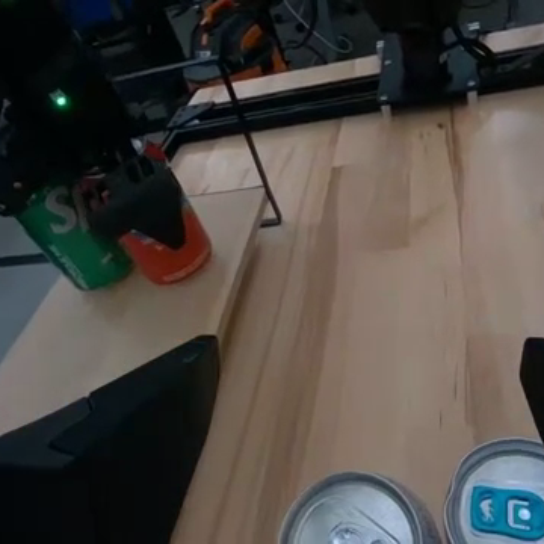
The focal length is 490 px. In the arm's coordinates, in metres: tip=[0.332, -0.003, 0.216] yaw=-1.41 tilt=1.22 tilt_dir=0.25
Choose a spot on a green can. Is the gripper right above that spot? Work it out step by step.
Green can: at (79, 248)
Going straight down, the gripper lands: below the picture
Offset right in the picture ≈ -0.252 m
Offset up in the picture ≈ 0.252 m
Picture right, in the arm's axes = (cos(yaw), sin(yaw)) = (cos(-1.41), sin(-1.41)) = (0.160, -0.987)
Picture up, in the arm's axes = (-sin(yaw), cos(yaw)) = (0.987, 0.160)
Move = offset right × picture right + offset up × picture up = -0.252 × (0.160, -0.987) + 0.252 × (0.987, 0.160) = (0.208, 0.289) m
Goal = tip + move = (0.332, -0.003) + (0.208, 0.289) = (0.540, 0.286) m
Distance to move = √(0.208² + 0.289²) = 0.356 m
Lined up (within 0.02 m)? 0.356 ≥ 0.02, so no
